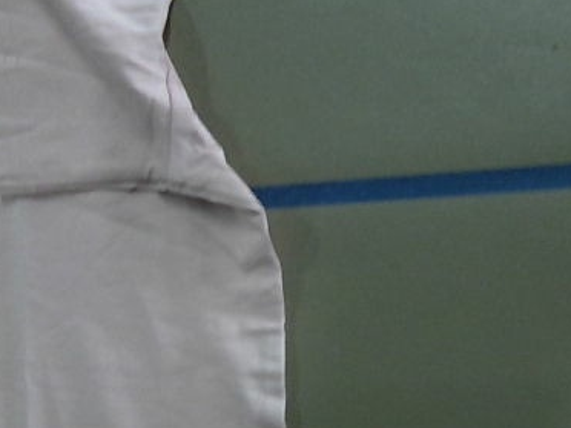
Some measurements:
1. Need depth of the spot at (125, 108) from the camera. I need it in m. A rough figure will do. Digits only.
0.30
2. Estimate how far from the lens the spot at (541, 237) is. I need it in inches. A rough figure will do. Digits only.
11
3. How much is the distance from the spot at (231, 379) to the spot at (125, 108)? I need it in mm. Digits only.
122
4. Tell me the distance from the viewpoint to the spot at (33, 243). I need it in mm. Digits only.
319
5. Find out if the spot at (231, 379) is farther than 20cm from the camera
yes
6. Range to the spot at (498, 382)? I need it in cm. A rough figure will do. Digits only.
27
